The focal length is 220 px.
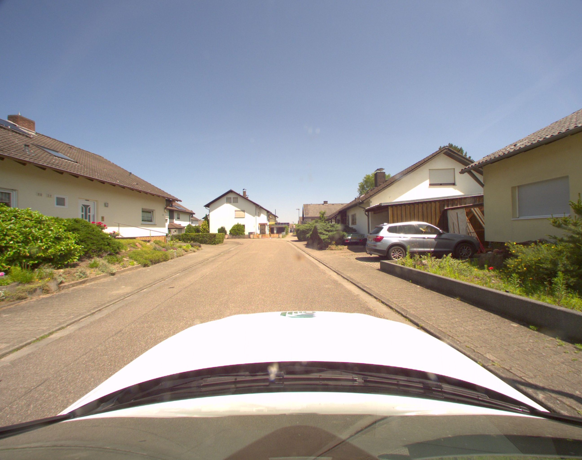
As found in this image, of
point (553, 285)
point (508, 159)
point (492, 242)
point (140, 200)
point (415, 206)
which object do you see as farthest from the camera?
point (140, 200)

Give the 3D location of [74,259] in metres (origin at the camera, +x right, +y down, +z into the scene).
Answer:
(-7.24, 1.00, 7.14)

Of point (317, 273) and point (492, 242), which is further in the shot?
point (492, 242)

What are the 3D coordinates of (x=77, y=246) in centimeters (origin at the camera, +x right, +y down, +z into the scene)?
(-715, 58, 715)

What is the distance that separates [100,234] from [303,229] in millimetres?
19993

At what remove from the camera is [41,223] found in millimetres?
6734

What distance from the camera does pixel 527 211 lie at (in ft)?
25.5

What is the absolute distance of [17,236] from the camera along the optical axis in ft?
18.3

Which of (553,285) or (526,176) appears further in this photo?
(526,176)

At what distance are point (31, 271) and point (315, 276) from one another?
7841mm

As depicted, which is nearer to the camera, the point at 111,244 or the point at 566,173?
the point at 566,173

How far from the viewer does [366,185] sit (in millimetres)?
69283

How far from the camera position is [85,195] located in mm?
11350

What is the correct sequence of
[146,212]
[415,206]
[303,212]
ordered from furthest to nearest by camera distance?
1. [303,212]
2. [146,212]
3. [415,206]

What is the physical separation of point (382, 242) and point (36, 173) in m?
15.0

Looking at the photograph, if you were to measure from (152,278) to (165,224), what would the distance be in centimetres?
1230

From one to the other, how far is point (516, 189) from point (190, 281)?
12122mm

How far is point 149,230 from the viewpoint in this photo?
16.0 metres

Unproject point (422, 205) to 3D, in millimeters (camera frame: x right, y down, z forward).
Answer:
(7297, -1295, 12424)

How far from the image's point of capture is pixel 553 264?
13.8 feet

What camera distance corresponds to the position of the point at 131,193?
47.5 ft

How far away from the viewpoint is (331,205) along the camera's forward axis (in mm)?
48979

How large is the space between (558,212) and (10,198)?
19.5 meters
